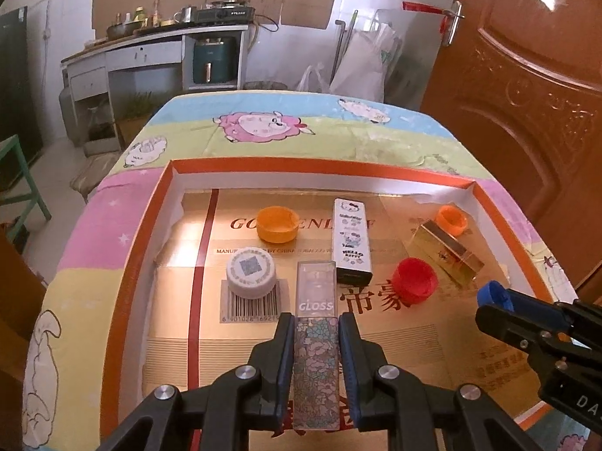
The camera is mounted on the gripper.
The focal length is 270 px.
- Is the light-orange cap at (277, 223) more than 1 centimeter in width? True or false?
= True.
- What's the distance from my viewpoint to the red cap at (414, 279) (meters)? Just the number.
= 0.170
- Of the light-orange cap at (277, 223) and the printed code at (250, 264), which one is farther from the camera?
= light-orange cap
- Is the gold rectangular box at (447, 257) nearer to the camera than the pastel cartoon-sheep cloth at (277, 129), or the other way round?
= gold rectangular box
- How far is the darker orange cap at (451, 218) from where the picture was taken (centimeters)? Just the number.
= 23.4
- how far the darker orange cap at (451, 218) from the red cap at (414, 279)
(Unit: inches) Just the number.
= 4.1
